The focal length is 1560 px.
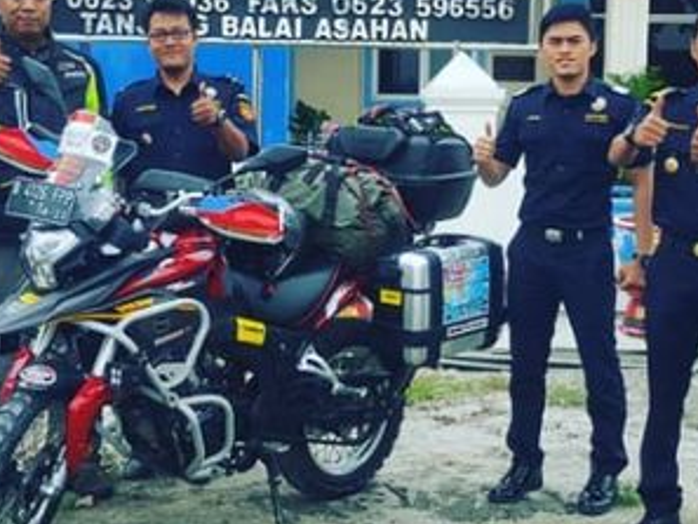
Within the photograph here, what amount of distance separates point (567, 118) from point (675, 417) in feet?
3.77

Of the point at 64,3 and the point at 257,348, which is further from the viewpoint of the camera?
the point at 64,3

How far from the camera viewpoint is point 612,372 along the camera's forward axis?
579 cm

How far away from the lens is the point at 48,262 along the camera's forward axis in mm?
4588

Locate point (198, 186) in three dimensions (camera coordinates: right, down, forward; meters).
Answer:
(-0.51, -0.25, 5.26)

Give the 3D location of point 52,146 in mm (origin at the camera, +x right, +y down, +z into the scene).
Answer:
(-947, -368, 4952)

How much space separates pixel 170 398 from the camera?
4887mm

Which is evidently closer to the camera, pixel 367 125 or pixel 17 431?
pixel 17 431

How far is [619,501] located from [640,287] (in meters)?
0.82

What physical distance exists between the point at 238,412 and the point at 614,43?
35.8 feet

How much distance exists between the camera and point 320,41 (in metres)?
9.19

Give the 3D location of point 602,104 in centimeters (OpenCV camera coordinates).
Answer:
(92, -57, 566)

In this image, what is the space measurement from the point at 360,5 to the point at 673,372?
4.47 metres

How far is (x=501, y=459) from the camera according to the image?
658cm

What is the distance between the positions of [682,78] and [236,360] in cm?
1360

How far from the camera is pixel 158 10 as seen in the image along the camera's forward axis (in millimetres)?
5898

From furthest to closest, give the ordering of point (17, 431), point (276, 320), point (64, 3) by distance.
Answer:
point (64, 3) → point (276, 320) → point (17, 431)

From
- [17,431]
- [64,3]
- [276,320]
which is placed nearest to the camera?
[17,431]

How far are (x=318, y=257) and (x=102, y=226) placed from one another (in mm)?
1054

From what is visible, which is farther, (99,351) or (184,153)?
(184,153)

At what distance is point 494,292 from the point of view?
5.97m

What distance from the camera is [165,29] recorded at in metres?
5.88

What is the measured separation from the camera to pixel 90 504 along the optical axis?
5711 mm
